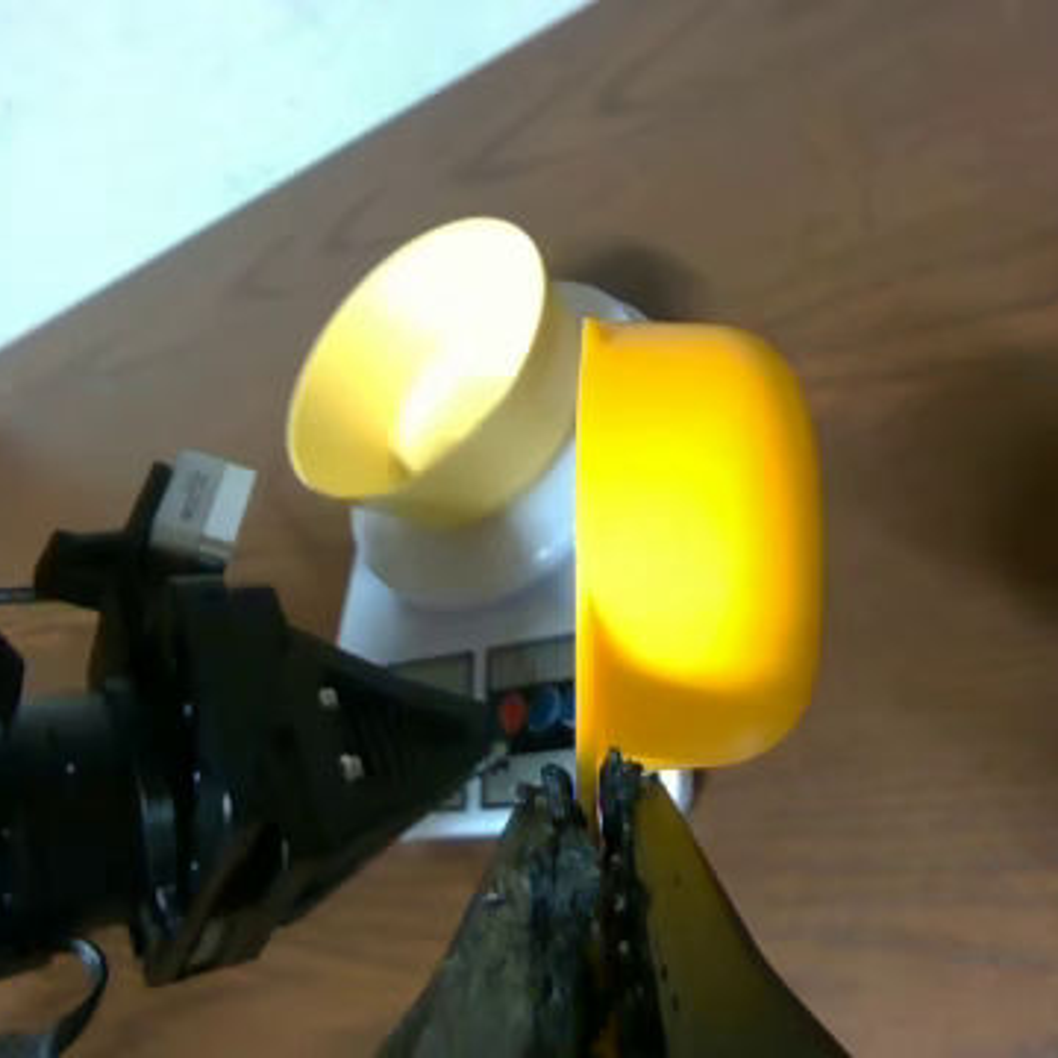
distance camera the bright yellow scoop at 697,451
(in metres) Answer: Roughly 0.112 metres from the viewpoint.
